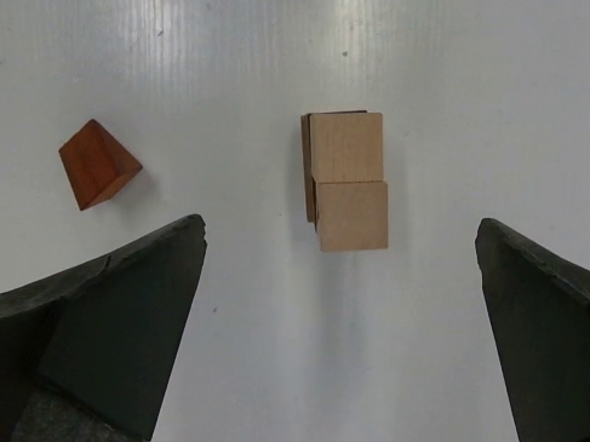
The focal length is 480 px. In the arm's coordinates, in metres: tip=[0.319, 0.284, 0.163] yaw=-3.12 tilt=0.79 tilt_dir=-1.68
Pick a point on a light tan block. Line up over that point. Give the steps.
Light tan block: at (353, 217)
Spot straight below the gripper: (329, 200)
Gap right in the image ≈ 0.011 m
Gap up in the image ≈ -0.008 m
Image right, in the arm's axes = (cos(yaw), sin(yaw)) = (cos(-3.12), sin(-3.12)) = (-1.000, -0.022)
Image up, in the arm's axes = (-sin(yaw), cos(yaw)) = (0.022, -1.000)
Move = gap right × image right + gap up × image up = 0.011 × (-1.000, -0.022) + (-0.008) × (0.022, -1.000) = (-0.011, 0.008) m
New position = tip + move = (0.319, 0.284) + (-0.011, 0.008) = (0.308, 0.292) m
Distance to move = √((-0.011)² + 0.008²) = 0.014 m
Already lined up (within 0.02 m)? 0.014 < 0.02, so yes
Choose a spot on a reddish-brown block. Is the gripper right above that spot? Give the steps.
Reddish-brown block: at (99, 166)
Spot straight below the gripper: (329, 200)
Gap right in the image ≈ -0.122 m
Gap up in the image ≈ 0.010 m
Image right, in the arm's axes = (cos(yaw), sin(yaw)) = (cos(-3.12), sin(-3.12)) = (-1.000, -0.022)
Image up, in the arm's axes = (-sin(yaw), cos(yaw)) = (0.022, -1.000)
Move = gap right × image right + gap up × image up = -0.122 × (-1.000, -0.022) + 0.010 × (0.022, -1.000) = (0.122, -0.007) m
New position = tip + move = (0.319, 0.284) + (0.122, -0.007) = (0.441, 0.277) m
Distance to move = √(0.122² + (-0.007)²) = 0.122 m
Lined up (within 0.02 m)? 0.122 ≥ 0.02, so no
